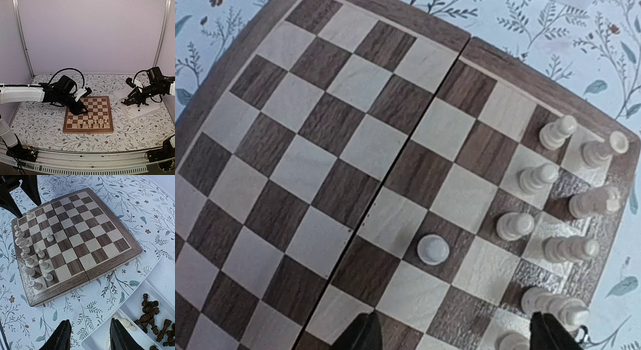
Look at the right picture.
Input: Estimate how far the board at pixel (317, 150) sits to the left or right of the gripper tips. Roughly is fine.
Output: 78 mm left.
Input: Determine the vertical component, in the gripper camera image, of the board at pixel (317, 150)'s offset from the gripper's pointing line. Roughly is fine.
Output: 10 mm up.
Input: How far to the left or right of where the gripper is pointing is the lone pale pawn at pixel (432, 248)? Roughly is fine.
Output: 12 mm left.
